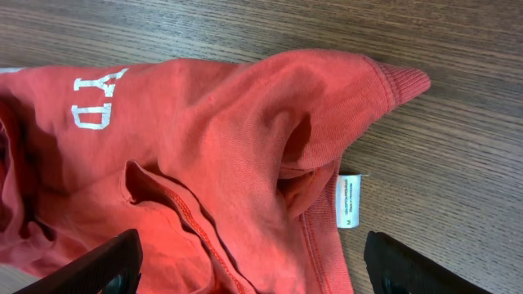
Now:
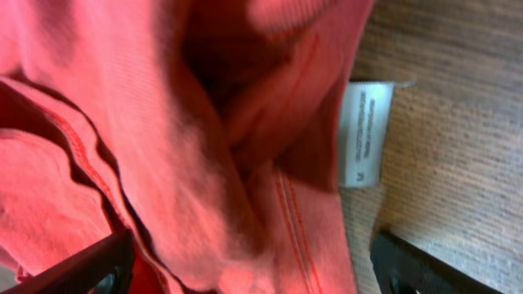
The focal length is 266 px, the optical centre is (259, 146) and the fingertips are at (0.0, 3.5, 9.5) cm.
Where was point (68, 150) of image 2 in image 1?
[177, 212]
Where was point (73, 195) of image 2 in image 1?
[176, 238]
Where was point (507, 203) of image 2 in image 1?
[424, 233]
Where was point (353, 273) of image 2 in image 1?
[350, 281]
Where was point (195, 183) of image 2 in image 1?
[276, 230]
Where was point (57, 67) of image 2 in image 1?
[183, 169]
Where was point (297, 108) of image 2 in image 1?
[314, 189]
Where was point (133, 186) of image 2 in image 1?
[230, 232]
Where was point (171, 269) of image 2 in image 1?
[248, 279]
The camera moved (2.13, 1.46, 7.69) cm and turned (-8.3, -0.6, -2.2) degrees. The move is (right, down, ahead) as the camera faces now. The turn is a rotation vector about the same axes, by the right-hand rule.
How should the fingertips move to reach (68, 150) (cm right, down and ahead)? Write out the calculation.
Same point in image 1: (177, 212)
Lens distortion: small
Corrected for the turn = (177, 212) rotated by (8.3, 0.6, 2.2) degrees = (180, 169)
Disparity in x = 180 - 68 = 112 px
Pixels from centre = 180 - 259 = -79 px
Depth = (focal length × move right - pixels from centre × move ahead) / disparity = (266 × 2.13 - (-79) × 7.69) / 112 = (566.58 - (-607.51)) / 112 = 1174.09 / 112 = 10.5 cm
Right of the camera = (x - centre x) × depth / focal length = (68 - 259) × 10.5 / 266 = -7.5 cm
Down from the camera = (y - centre y) × depth / focal length = (150 - 146) × 10.5 / 266 = 0.2 cm
From the fingertips = (right, down, depth) - fingertips = (-7.5, 0.2, 10.5) - (0.0, 3.5, 9.5) = (-7.5, -3.3, 1.0) cm
If I closed now, would that point be between the fingertips? no
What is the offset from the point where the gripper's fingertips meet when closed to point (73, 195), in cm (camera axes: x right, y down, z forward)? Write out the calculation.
Same point in image 1: (176, 238)
Lens distortion: small
Corrected for the turn = (176, 238) rotated by (8.3, 0.6, 2.2) degrees = (179, 193)
Disparity in x = 179 - 73 = 106 px
Pixels from centre = 179 - 259 = -80 px
Depth = (focal length × move right - pixels from centre × move ahead) / disparity = (266 × 2.13 - (-80) × 7.69) / 106 = (566.58 - (-615.2)) / 106 = 1181.78 / 106 = 11.1 cm
Right of the camera = (x - centre x) × depth / focal length = (73 - 259) × 11.1 / 266 = -7.8 cm
Down from the camera = (y - centre y) × depth / focal length = (195 - 146) × 11.1 / 266 = 2.0 cm
From the fingertips = (right, down, depth) - fingertips = (-7.8, 2.0, 11.1) - (0.0, 3.5, 9.5) = (-7.8, -1.5, 1.6) cm
If I closed now, would that point be between the fingertips? no
